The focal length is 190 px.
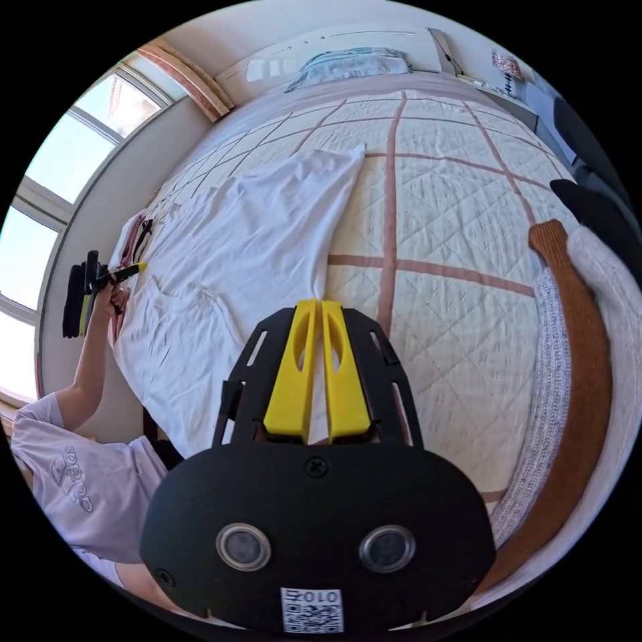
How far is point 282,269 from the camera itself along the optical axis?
0.651 feet

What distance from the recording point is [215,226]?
10.99 inches

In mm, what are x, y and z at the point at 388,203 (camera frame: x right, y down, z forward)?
(75, -138, 174)

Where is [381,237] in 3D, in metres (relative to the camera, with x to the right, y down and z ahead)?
(0.060, -0.090, 0.169)

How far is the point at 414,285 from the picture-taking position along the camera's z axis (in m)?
0.149

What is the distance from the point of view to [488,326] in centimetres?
12.0

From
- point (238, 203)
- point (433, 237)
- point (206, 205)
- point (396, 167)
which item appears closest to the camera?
point (433, 237)

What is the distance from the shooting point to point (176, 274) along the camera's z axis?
0.275m

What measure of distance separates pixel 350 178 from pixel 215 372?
29.8 cm

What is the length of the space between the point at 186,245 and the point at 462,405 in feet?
1.615

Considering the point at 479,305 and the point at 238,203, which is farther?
the point at 238,203

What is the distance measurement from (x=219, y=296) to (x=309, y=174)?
223 mm

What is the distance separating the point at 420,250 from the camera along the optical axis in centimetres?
15.3

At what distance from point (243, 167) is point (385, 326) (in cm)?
47.5

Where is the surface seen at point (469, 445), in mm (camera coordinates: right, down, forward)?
(117, 93, 103)

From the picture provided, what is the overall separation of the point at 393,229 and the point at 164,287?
1.276 feet

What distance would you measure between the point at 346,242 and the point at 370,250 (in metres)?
0.028

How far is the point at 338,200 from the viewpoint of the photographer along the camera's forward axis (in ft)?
0.647

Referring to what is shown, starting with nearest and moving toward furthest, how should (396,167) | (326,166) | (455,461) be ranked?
(455,461) → (396,167) → (326,166)

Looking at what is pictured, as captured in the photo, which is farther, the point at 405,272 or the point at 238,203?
the point at 238,203

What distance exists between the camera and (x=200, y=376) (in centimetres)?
19.9

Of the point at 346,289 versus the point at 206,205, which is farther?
the point at 206,205

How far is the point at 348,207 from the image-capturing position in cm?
19.0
